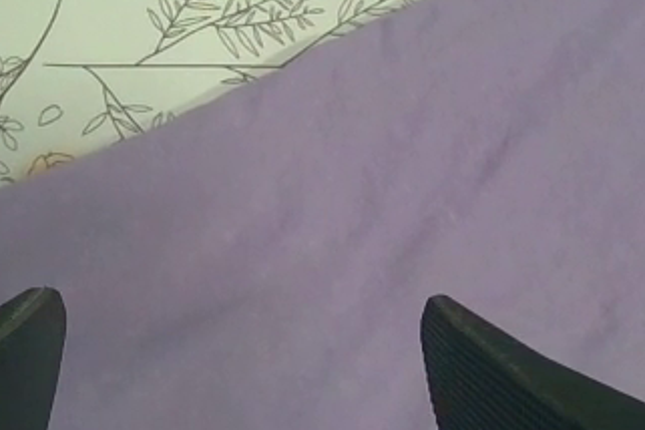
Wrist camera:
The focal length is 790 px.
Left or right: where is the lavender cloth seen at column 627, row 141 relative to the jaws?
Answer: Right, I think.
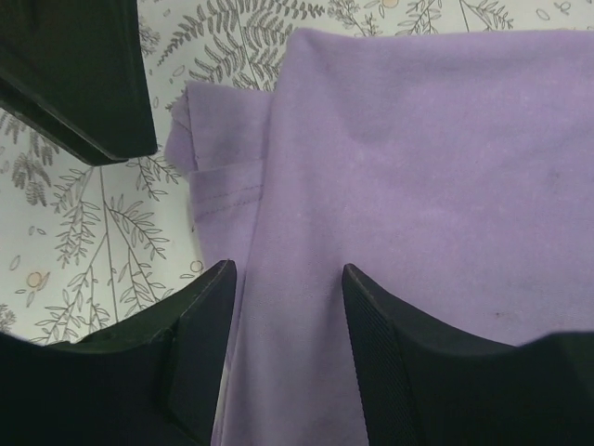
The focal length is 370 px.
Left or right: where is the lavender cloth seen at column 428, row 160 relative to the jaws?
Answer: Right, I think.
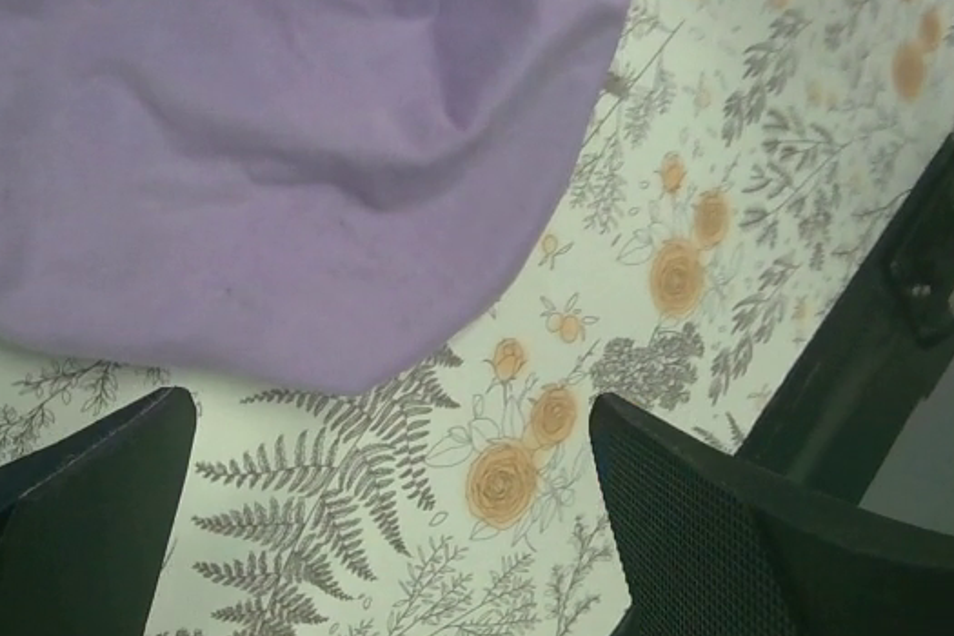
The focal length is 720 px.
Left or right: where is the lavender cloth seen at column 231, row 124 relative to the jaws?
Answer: Left, I think.
